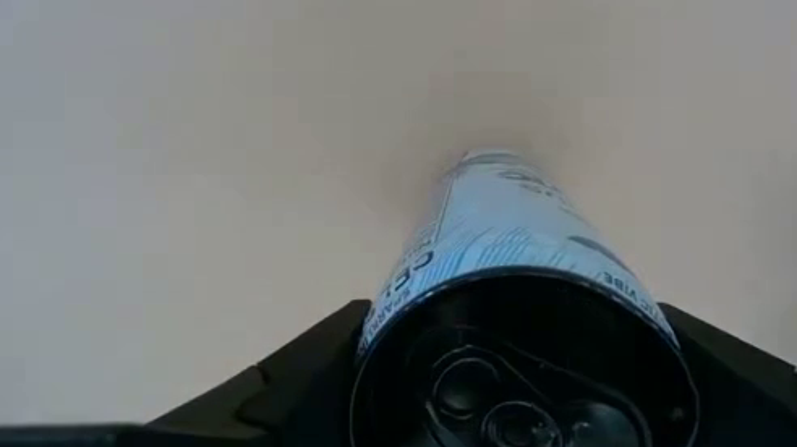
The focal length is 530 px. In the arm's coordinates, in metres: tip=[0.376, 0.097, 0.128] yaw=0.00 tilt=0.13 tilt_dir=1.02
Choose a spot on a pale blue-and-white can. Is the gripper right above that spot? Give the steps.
Pale blue-and-white can: at (520, 331)
Where the gripper would land: (511, 324)
Error right in the image ≈ -0.003 m
Error up in the image ≈ 0.010 m
Image right, in the arm's axes = (cos(yaw), sin(yaw)) = (cos(0.00), sin(0.00)) = (1.000, 0.000)
Image up, in the arm's axes = (-sin(yaw), cos(yaw)) = (0.000, 1.000)
Move = error right * image right + error up * image up = -0.003 * (1.000, 0.000) + 0.010 * (0.000, 1.000) = (-0.003, 0.010) m
Target = tip + move = (0.376, 0.097) + (-0.003, 0.010) = (0.373, 0.107) m
Length of the move = sqrt((-0.003)^2 + 0.010^2) = 0.010 m
Lined up (within 0.02 m)? 0.010 < 0.02, so yes
